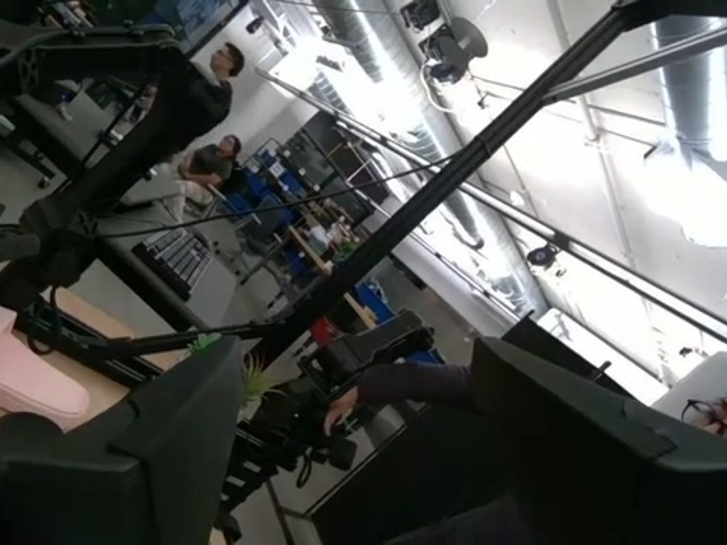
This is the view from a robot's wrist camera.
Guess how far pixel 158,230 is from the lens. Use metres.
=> 1.136 m.
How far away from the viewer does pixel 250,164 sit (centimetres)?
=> 493.5 cm.
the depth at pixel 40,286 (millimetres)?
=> 608 mm.
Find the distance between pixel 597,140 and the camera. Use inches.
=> 137.6 in.
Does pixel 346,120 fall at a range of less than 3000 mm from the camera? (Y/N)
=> N.
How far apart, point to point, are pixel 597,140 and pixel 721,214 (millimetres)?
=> 1109 mm.
